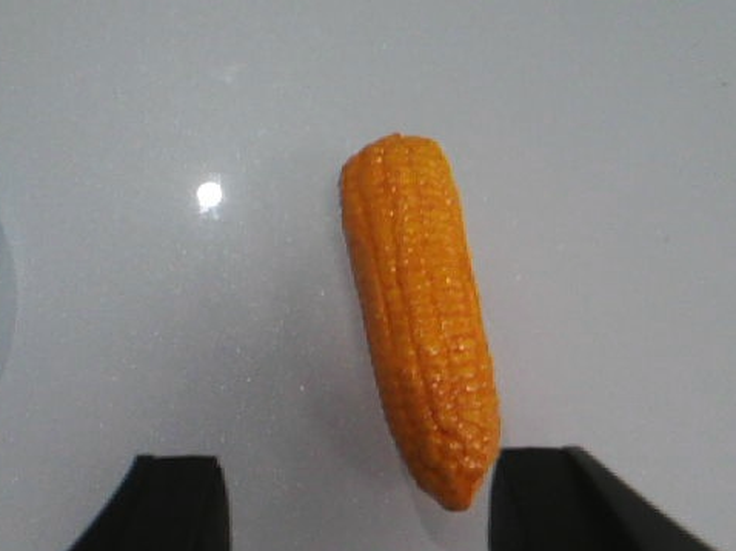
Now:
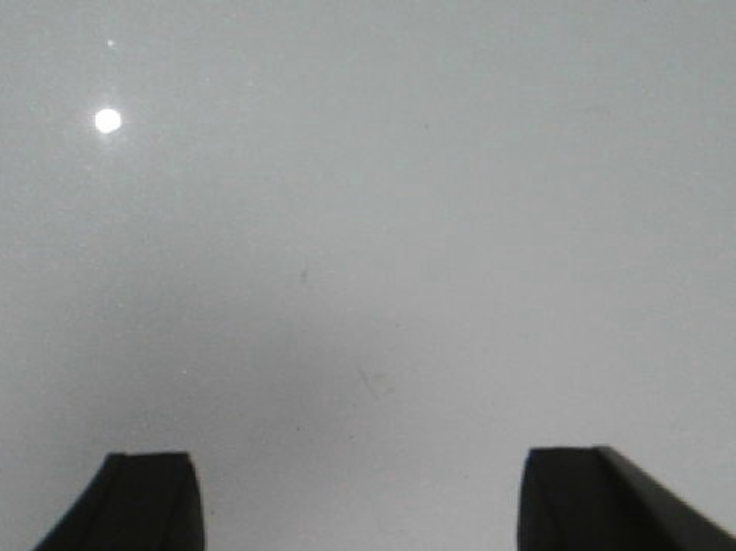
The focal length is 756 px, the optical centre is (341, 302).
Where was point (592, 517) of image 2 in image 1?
on the gripper
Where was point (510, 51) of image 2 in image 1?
out of view
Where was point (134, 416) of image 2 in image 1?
out of view
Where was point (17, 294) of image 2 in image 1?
[115, 402]
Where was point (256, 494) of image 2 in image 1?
out of view
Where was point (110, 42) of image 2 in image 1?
[266, 97]
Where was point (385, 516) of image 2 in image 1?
out of view
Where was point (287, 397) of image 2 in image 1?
out of view
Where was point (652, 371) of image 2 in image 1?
out of view
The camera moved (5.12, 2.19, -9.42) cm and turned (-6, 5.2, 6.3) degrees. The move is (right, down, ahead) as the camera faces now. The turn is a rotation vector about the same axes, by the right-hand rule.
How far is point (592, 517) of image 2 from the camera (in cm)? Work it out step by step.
Match in image 1: it moves with the camera, so can't triangulate
Depth ≈ 9.3 cm
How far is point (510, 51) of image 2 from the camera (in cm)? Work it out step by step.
Match in image 1: out of view, so can't triangulate
Depth ≈ 42.0 cm
